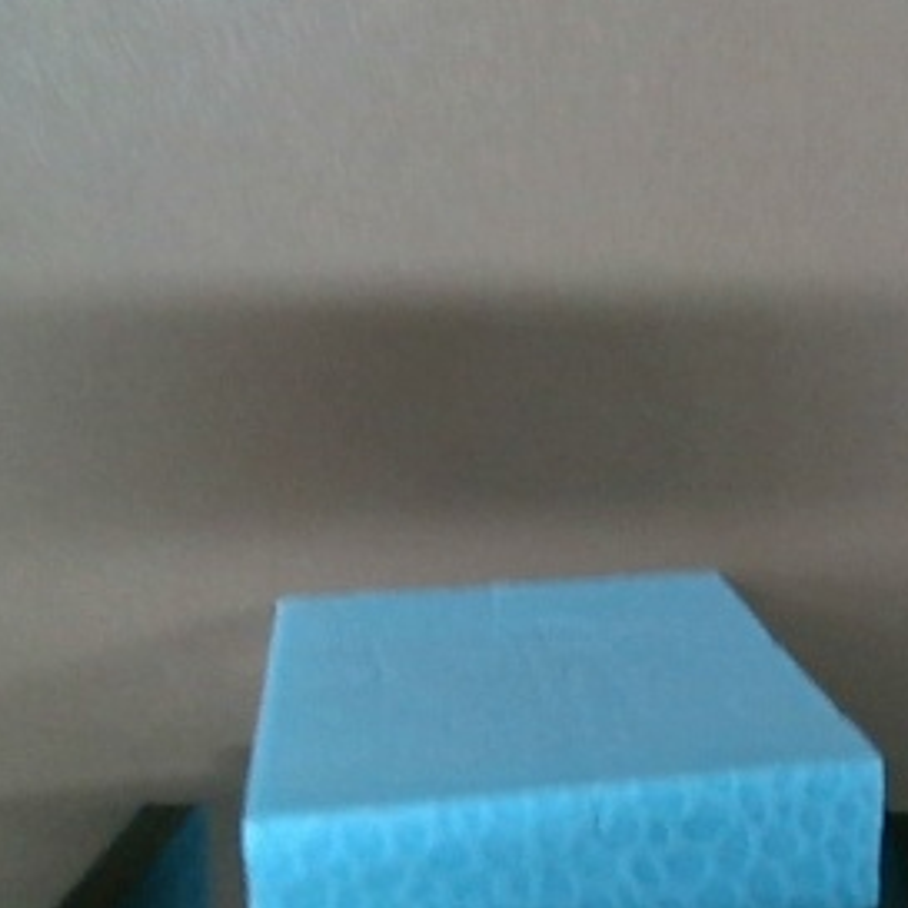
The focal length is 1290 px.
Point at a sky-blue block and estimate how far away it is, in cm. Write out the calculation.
Pixel: (563, 823)
Edge pixels: (247, 859), (876, 859)
Apparent size = 876 - 247 = 629 px
Real size ≈ 6.1 cm
Depth = focal length × real size / apparent size = 1290 × 6.1 / 629 = 12.5 cm
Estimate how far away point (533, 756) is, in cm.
12.8
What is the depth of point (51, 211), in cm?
15.3
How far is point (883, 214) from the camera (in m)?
0.175
